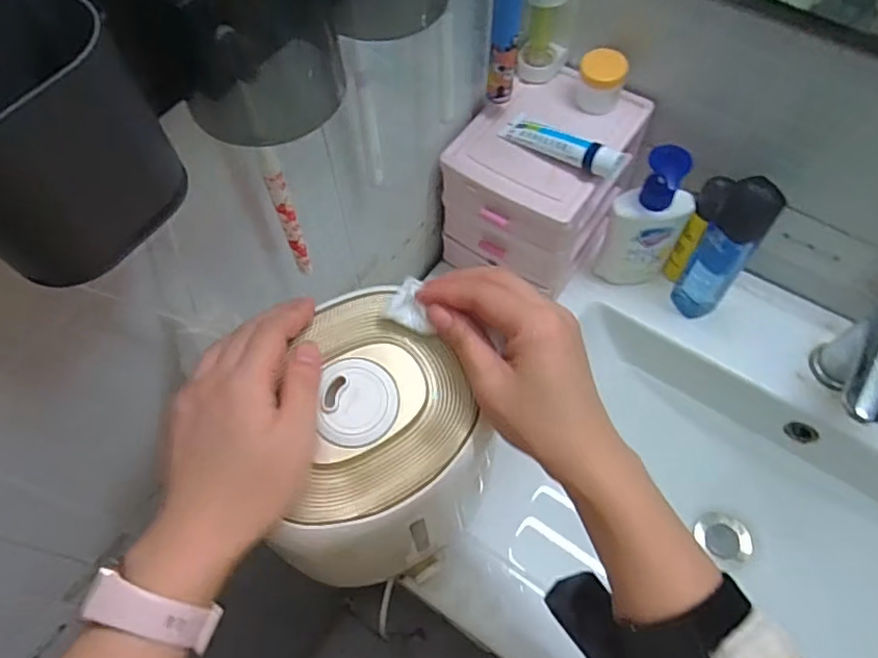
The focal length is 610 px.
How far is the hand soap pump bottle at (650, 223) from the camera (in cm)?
58.7
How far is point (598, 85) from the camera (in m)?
0.530
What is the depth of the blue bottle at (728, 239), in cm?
57.0
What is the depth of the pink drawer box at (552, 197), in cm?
60.4
